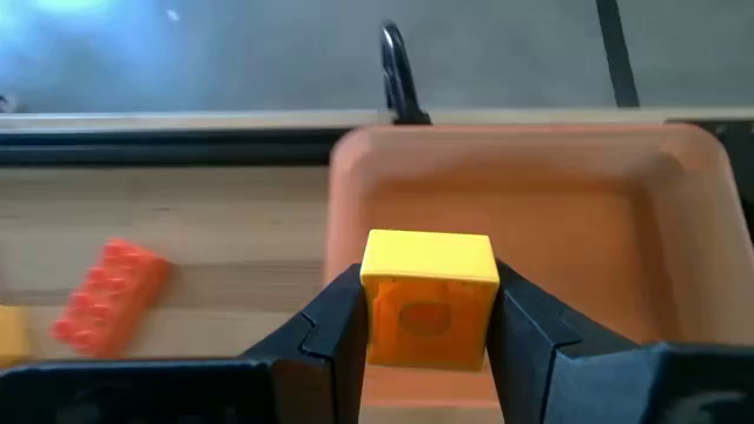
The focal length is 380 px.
To set a block down between the small yellow-orange square block located at <14, 342> and the small square orange single-stud brick located at <430, 280> in the image, which side of the small yellow-orange square block located at <14, 342> should it go on, right or left?
a. left
b. right
Answer:
b.
If the small yellow-orange square block located at <14, 342> were dragged vertically to the bottom of the photo, would the bottom-left quarter contain it?
a. yes
b. no
Answer:
a.
